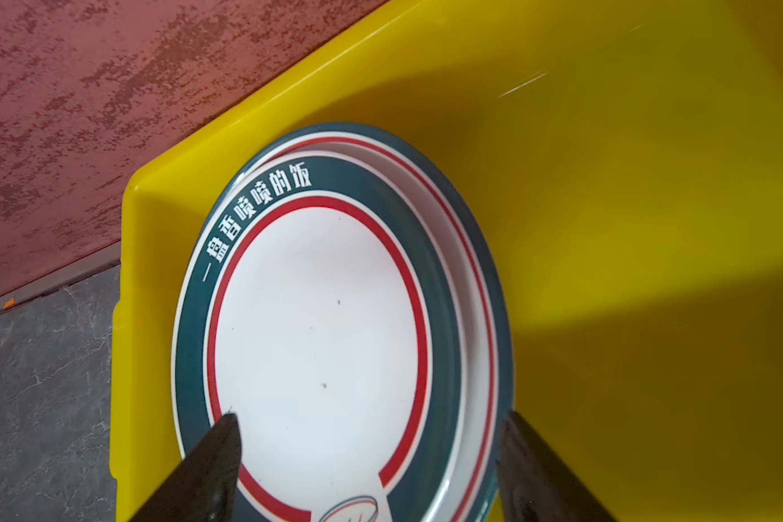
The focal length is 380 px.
Determine if the end effector, advanced 4 inches along its pointing direction, would still be short of the yellow plastic bin seen at (645,71). Answer in JSON.
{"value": true}
Determine whether the plate seen at (342,336) is within 5 inches of the end-effector fingertips. Answer in JSON.
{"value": true}
Check whether the yellow plastic bin seen at (645,71) lies right of the TCP. Answer in JSON.
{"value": true}
